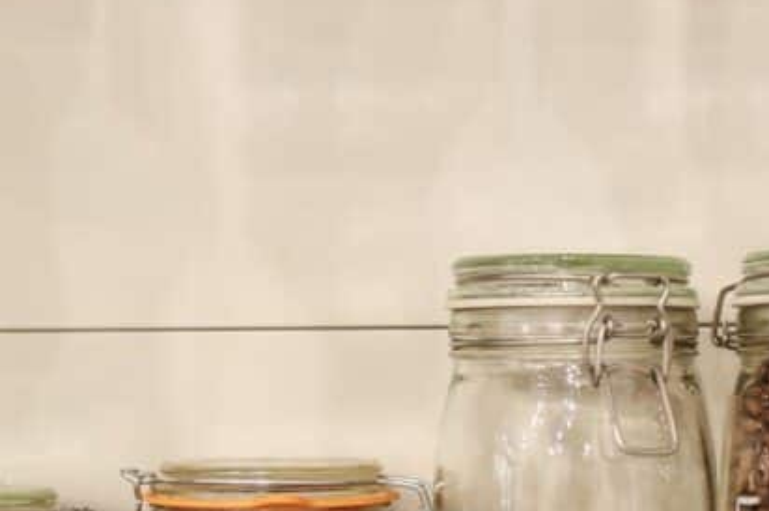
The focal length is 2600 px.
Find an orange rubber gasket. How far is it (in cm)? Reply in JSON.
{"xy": [271, 502], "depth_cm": 93.7}
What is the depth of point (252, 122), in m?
1.04
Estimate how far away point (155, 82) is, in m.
1.04
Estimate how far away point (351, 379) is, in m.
1.04
